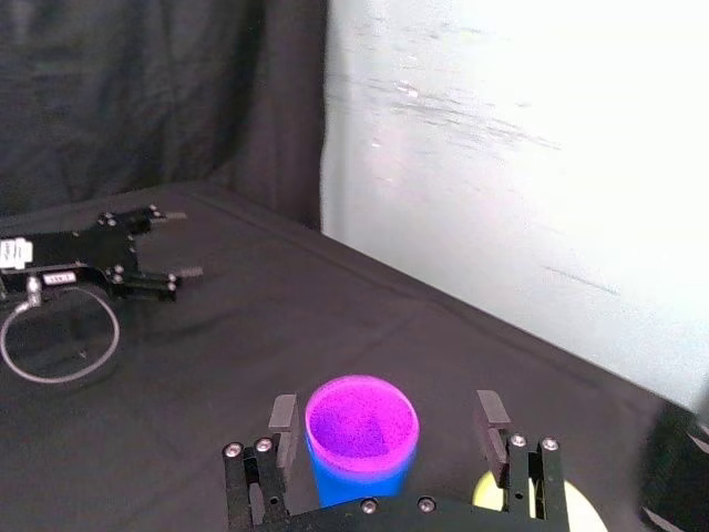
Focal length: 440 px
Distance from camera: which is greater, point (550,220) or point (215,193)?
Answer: Looks like point (215,193).
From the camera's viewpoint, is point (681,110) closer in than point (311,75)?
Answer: Yes
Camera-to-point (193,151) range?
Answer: 83.1 centimeters, roughly.
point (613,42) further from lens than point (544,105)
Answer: No
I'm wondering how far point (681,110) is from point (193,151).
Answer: Straight line: 77.3 centimeters.
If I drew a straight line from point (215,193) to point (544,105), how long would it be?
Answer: My estimate is 57.3 centimeters.
